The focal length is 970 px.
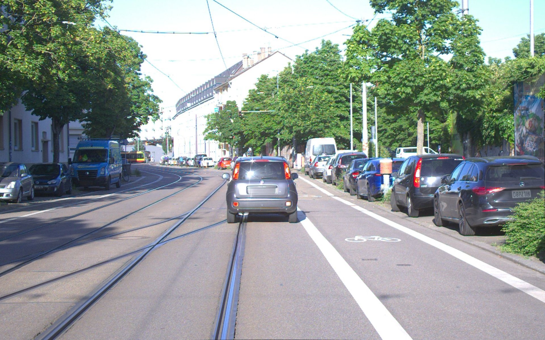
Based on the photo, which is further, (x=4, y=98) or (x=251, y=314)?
(x=4, y=98)

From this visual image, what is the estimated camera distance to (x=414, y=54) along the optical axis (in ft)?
100

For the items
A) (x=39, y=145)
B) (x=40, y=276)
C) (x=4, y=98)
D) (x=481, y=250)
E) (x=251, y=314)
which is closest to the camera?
(x=251, y=314)

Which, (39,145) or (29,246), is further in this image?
(39,145)

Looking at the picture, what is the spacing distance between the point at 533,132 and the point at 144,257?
51.2 feet

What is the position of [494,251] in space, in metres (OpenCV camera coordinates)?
(3.55, 1.33, 15.39)

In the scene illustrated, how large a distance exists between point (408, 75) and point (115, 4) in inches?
899

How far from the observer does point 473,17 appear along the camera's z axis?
28.8 metres

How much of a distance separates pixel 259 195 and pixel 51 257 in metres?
6.69

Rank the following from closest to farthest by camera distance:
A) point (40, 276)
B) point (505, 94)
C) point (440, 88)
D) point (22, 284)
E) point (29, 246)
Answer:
point (22, 284) → point (40, 276) → point (29, 246) → point (440, 88) → point (505, 94)

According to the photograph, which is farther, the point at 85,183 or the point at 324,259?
the point at 85,183

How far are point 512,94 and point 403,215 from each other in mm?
7012

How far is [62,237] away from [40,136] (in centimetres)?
3606

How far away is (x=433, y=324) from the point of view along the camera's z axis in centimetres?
880

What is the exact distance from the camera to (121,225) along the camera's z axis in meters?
22.0

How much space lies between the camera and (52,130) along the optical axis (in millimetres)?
56955

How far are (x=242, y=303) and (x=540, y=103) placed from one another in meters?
18.2

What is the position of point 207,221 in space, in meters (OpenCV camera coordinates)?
(-1.47, 1.28, 22.82)

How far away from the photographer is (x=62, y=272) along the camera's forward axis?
13028mm

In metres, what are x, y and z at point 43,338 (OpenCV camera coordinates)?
(-1.93, 1.45, 8.25)

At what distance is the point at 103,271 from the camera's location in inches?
514

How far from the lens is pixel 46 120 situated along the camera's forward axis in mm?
55309

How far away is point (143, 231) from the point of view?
1996 cm
